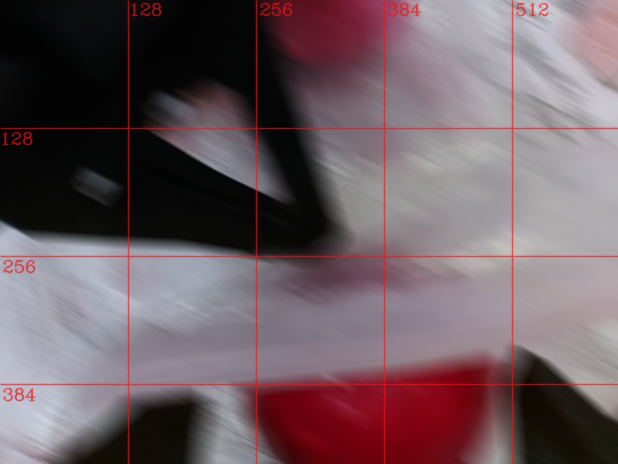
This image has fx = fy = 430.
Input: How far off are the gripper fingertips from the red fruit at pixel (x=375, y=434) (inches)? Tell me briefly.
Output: My estimate: 0.6 inches.
